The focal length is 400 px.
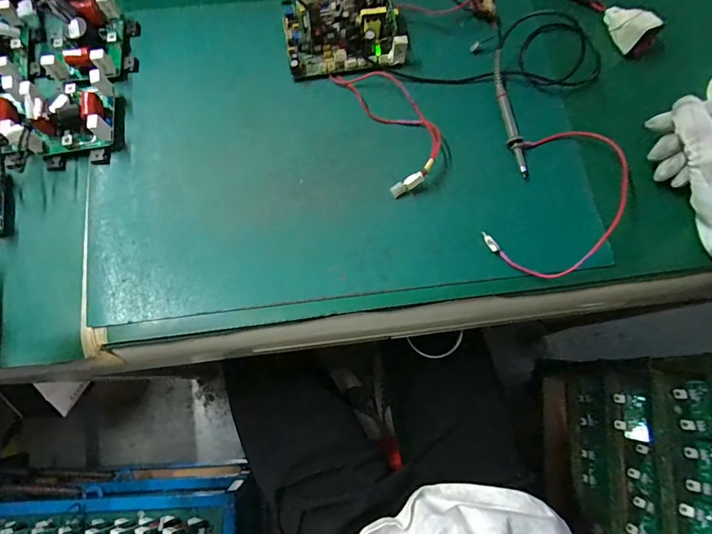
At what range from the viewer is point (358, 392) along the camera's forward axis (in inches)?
35.98

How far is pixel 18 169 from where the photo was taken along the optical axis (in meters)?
0.388

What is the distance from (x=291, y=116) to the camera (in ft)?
1.387

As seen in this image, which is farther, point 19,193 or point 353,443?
point 353,443

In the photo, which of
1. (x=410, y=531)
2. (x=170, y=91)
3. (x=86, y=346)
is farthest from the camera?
(x=410, y=531)

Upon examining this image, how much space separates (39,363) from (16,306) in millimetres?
61

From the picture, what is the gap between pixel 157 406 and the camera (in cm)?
110.5

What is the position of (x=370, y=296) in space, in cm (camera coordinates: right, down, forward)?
(1.2, 2.8, 38.0)

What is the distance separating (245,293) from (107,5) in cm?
35.8

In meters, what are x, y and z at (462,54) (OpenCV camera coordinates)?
(0.115, -0.234, 0.454)

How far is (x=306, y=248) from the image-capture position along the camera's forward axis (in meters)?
0.390

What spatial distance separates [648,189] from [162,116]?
1.635 ft

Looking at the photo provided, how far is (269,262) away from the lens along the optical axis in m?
0.386

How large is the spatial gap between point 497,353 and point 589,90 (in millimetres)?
795

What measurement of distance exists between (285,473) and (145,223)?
0.361m

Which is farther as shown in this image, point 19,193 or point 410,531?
point 410,531

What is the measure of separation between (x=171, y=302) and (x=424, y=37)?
1.299 feet

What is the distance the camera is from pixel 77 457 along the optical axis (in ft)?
3.408

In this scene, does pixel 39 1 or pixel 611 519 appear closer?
pixel 39 1

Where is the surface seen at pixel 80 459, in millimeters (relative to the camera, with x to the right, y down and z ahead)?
(-758, 528, 1040)

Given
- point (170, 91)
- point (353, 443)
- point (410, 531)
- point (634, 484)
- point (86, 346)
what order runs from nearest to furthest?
point (86, 346), point (170, 91), point (410, 531), point (353, 443), point (634, 484)

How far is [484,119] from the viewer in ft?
1.427

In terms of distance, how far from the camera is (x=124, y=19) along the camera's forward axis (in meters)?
0.436
